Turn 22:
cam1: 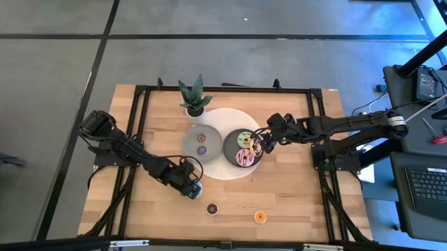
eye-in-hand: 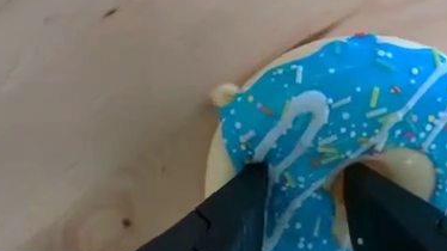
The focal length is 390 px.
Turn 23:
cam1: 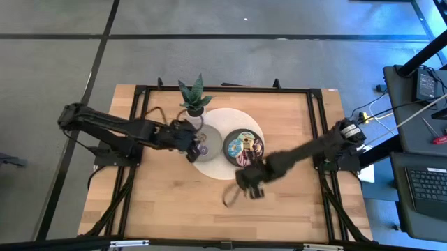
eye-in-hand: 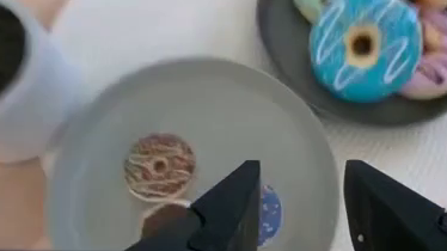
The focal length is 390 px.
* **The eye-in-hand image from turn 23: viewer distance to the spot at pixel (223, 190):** 0.084 metres.
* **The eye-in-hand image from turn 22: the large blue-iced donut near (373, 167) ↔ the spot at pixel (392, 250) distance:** 0.030 metres.
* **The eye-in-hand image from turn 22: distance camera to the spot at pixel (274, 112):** 0.092 metres.
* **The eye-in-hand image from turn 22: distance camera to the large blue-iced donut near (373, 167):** 0.096 metres.
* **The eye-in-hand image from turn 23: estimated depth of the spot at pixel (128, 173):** 0.273 metres.
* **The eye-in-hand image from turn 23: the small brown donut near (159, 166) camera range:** 0.275 metres.
